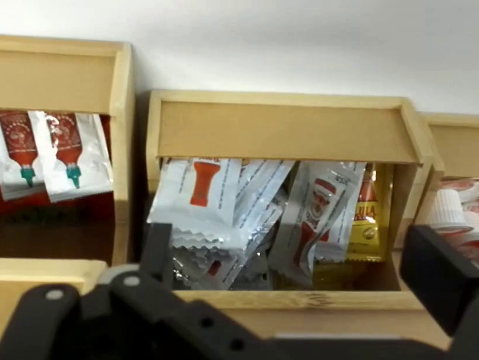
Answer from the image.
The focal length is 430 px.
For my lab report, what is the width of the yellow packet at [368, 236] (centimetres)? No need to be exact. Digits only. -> 2
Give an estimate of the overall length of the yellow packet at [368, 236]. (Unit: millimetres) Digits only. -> 65
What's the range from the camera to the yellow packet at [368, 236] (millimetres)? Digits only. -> 279
